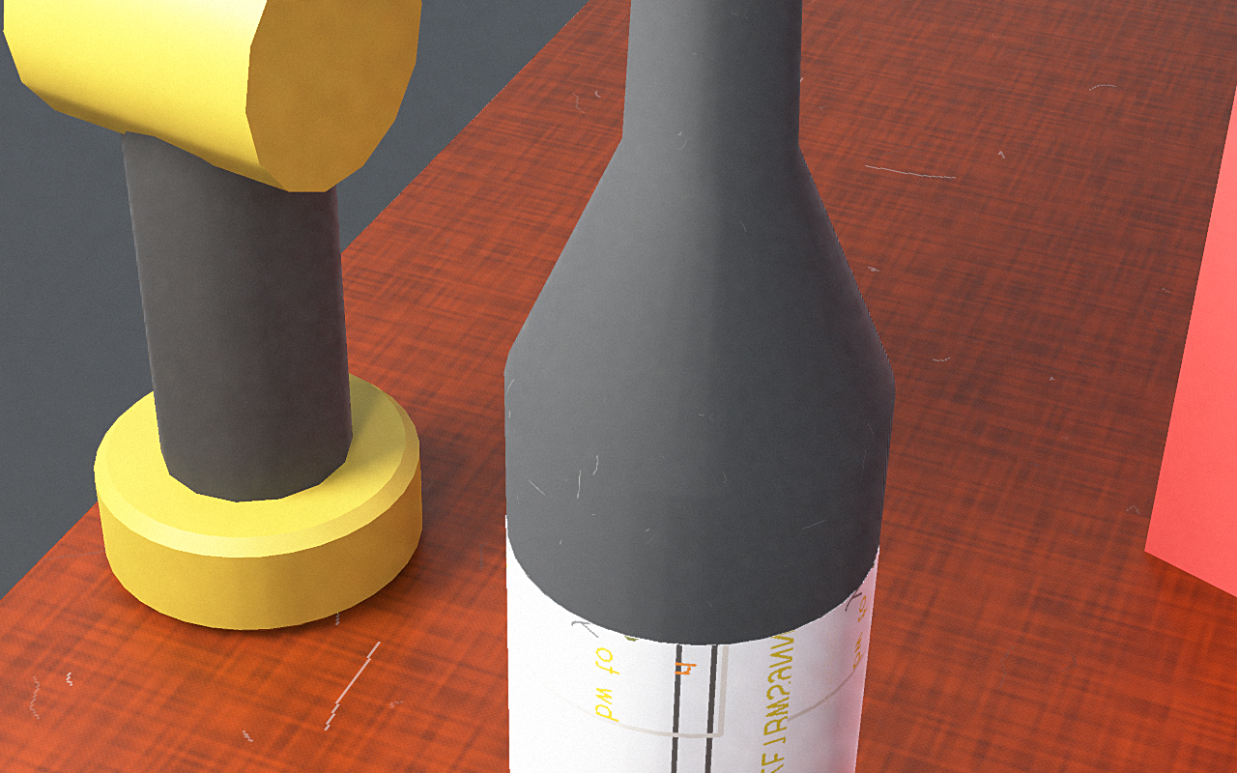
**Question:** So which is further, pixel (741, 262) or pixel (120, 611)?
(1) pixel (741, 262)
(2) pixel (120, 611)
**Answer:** 2

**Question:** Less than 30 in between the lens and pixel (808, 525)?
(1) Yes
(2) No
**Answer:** 1

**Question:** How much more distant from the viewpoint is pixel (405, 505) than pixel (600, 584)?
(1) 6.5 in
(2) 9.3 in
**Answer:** 2

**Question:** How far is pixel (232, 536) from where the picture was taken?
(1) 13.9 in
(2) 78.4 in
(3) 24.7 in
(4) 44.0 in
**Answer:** 3

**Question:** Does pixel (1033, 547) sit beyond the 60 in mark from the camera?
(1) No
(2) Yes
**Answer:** 1

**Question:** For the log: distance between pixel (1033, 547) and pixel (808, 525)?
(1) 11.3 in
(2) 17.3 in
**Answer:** 1

